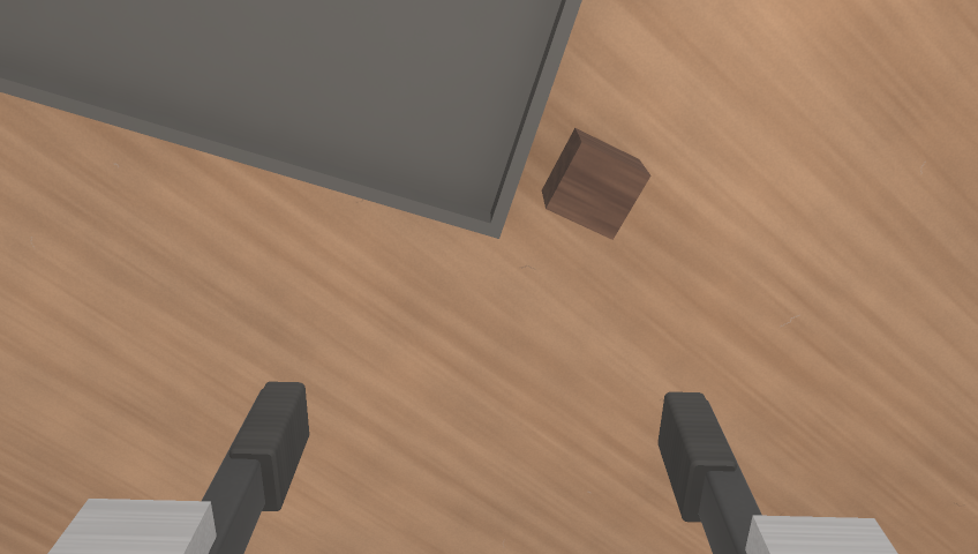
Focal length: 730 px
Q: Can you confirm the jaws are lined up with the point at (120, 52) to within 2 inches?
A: no
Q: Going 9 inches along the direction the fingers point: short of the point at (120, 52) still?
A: no
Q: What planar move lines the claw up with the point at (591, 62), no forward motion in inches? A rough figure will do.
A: right: 1 and up: 2
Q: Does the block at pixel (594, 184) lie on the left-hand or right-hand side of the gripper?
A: right
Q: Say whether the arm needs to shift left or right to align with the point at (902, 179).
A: right
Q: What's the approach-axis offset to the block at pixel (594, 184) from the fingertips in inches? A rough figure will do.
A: 4
